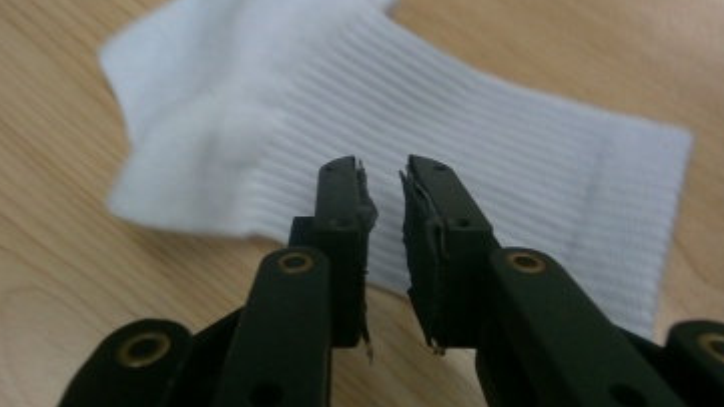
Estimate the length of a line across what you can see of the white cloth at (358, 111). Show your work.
True span ~ 19.2 cm
Opposite edges: (105, 46), (677, 195)
Apparent span = sqrt((677 - 105)**2 + (195 - 46)**2) = 591 px
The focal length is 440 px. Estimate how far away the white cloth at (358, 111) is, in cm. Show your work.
Depth = focal length * true span / apparent span = 440 * 19.2 / 591 = 14.3 cm
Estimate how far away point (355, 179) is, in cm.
9.1
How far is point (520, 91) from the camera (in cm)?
13.8
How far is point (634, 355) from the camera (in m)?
0.050
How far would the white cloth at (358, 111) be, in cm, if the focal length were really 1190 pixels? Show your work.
Depth = focal length * true span / apparent span = 1190 * 19.2 / 591 = 38.7 cm
